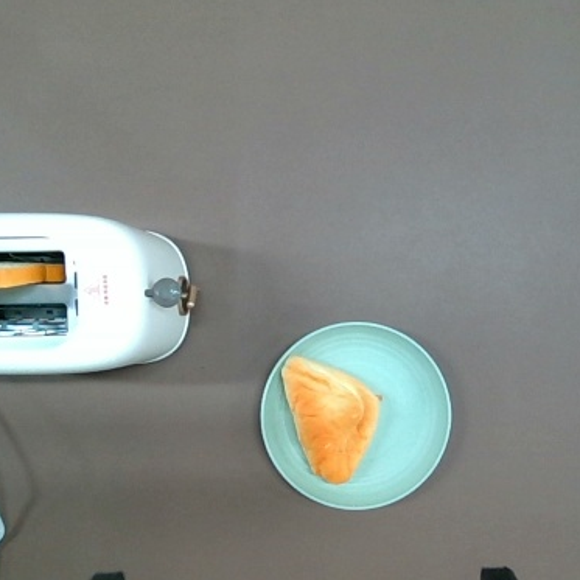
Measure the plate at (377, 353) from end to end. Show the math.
Actual size: about 20.0 cm
Edge pixels: (262, 415), (450, 415)
Size in the image = 450 - 262 = 188 px
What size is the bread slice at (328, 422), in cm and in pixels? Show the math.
Actual size: about 9.4 cm
Edge pixels: (288, 403), (369, 443)
Size in the image = sqrt((369 - 288)^2 + (443 - 403)^2) = 90 px
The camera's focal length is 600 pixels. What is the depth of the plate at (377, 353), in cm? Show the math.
Distance = focal length * actual size / size in the image = 600 * 20.0 / 188 = 63.8 cm
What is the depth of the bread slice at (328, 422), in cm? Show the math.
Distance = focal length * actual size / size in the image = 600 * 9.4 / 90 = 62.7 cm
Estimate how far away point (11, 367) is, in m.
0.484
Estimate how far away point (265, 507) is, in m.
0.658
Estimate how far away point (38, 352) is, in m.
0.481
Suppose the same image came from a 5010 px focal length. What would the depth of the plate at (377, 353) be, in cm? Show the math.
Distance = focal length * actual size / size in the image = 5010 * 20.0 / 188 = 533.0 cm
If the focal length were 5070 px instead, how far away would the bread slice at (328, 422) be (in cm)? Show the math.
Distance = focal length * actual size / size in the image = 5070 * 9.4 / 90 = 529.5 cm
